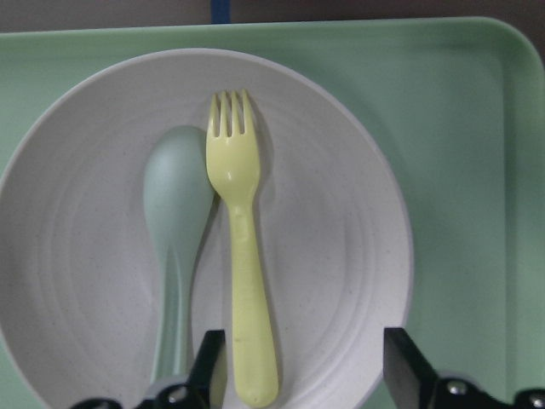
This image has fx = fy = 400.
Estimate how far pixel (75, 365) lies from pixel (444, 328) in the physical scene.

19.3 cm.

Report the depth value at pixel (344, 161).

19.5 cm.

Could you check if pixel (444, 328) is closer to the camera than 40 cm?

Yes.

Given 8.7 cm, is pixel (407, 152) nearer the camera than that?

No.

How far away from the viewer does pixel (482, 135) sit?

20.6 cm.

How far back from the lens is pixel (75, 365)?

20.3 cm.

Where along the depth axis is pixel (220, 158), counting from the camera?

19.2 cm.

